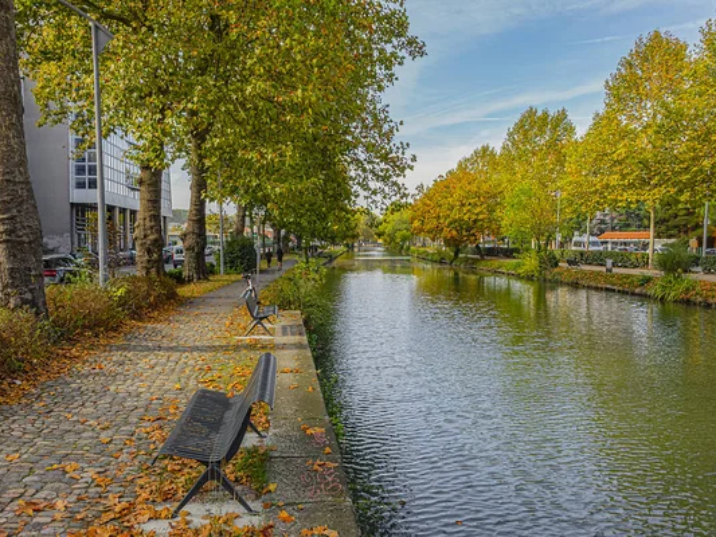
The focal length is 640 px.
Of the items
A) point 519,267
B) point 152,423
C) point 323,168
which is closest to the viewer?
point 152,423

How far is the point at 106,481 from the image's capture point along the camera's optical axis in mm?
5097

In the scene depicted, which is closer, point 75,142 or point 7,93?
point 7,93

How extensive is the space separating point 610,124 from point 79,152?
2814 centimetres

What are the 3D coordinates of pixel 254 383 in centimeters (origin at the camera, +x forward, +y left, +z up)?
(523, 85, -94)

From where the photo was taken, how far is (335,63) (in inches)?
580

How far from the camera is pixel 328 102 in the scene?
47.4 feet

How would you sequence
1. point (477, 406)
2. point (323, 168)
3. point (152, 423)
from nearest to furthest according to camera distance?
point (152, 423) < point (477, 406) < point (323, 168)

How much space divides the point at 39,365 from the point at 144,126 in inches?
334

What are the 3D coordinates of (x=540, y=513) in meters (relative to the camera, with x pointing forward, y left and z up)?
(6.43, -1.83, -2.45)

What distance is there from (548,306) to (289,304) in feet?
41.0

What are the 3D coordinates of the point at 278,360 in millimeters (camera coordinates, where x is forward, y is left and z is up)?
(9878, 1230, -1426)

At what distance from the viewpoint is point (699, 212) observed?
194 feet

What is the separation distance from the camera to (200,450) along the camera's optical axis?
473cm

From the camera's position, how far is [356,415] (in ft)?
31.9

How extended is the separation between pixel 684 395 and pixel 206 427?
29.2 feet

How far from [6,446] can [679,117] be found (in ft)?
101

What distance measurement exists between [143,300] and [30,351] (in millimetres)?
6773

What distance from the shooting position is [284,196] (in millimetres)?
15306

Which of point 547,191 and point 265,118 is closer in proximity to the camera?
point 265,118

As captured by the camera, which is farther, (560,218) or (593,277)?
(560,218)

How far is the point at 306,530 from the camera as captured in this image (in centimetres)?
417

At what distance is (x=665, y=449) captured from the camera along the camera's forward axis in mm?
8299
